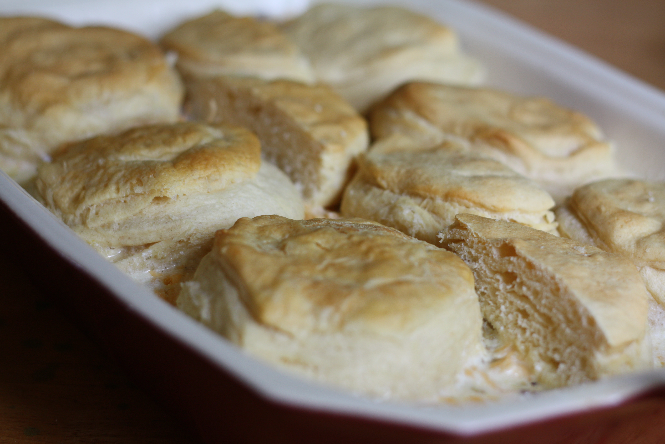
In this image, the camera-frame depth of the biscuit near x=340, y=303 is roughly 21.4 cm.
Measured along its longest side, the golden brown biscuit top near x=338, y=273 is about 6.4 cm.
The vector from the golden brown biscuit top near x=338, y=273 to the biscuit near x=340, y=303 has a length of 1.1 cm.
